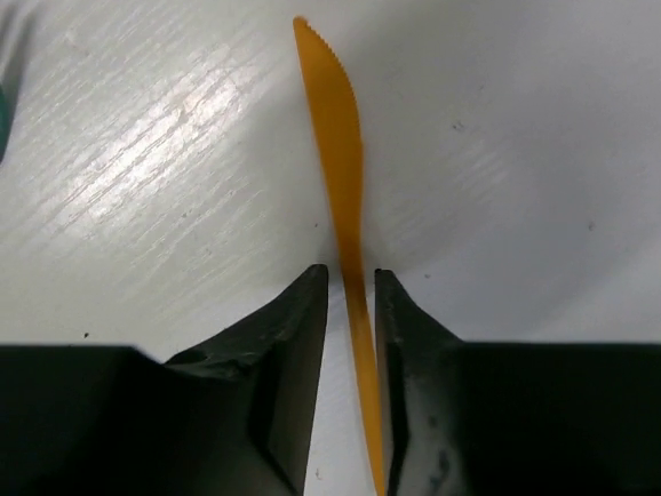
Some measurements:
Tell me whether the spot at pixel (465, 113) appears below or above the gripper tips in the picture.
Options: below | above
above
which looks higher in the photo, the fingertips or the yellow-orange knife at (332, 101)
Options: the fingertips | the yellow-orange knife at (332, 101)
the yellow-orange knife at (332, 101)
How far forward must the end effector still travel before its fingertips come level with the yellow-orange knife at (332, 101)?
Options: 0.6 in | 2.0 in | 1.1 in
1.1 in
